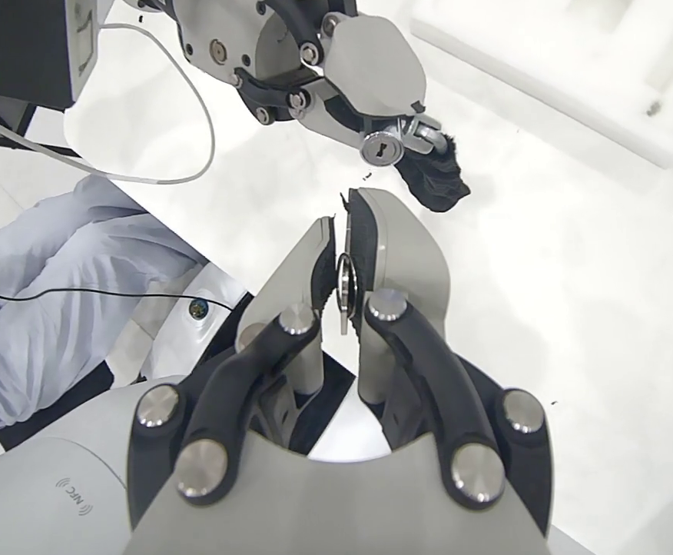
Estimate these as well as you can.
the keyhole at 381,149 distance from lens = 15.6 cm.
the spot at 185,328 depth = 84.6 cm.
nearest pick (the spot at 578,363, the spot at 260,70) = The spot at 260,70.
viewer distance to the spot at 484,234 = 39.7 cm.
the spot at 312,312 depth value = 9.2 cm.
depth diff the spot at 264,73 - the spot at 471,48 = -17.1 cm.
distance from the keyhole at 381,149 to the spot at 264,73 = 7.2 cm.
